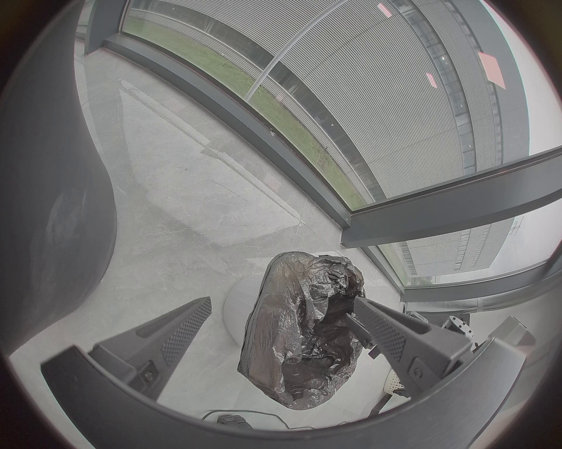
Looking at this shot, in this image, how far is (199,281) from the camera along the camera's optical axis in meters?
0.295

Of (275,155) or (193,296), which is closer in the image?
(193,296)

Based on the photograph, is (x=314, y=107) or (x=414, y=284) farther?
(x=414, y=284)

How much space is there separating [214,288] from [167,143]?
0.361 metres

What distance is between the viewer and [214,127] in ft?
1.194

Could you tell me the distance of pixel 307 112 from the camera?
37.4 centimetres

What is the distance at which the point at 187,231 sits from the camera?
29.7 cm

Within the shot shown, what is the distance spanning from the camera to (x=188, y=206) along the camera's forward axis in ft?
0.999

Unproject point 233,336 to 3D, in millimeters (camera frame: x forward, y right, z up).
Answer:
(308, -115, -266)

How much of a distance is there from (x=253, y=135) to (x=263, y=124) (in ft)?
0.191

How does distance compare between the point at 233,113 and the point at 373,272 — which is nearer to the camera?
the point at 233,113

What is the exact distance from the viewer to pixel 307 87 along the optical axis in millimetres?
310

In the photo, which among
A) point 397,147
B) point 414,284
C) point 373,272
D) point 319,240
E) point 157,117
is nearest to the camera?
point 157,117

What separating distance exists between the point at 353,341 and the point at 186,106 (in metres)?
0.686

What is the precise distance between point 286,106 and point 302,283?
466 mm

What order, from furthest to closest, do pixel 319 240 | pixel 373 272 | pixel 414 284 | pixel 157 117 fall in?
pixel 414 284 → pixel 373 272 → pixel 319 240 → pixel 157 117

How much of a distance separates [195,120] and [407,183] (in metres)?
0.698

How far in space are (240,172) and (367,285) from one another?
3.069 feet

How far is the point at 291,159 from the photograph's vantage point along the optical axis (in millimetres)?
482

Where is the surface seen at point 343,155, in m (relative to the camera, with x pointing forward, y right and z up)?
(0.461, 0.207, 0.236)

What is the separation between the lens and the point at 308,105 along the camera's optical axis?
0.354 meters

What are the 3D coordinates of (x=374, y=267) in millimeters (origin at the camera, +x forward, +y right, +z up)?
(926, 632, -282)

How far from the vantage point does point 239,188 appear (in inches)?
15.49
